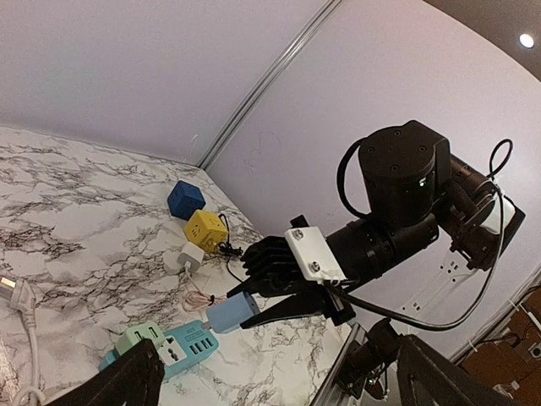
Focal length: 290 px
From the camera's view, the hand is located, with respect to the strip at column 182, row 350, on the right.
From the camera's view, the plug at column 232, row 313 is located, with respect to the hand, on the left.
